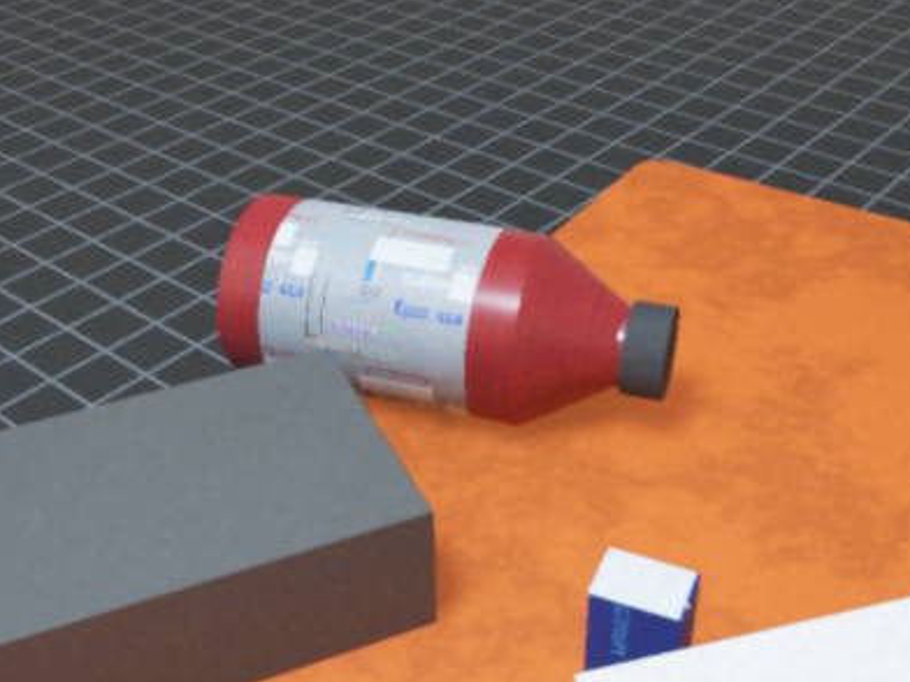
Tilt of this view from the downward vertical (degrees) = 56
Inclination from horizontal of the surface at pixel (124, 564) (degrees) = 0
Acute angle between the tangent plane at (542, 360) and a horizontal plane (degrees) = 78
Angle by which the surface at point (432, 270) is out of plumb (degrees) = 60
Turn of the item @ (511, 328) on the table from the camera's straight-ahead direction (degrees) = 71
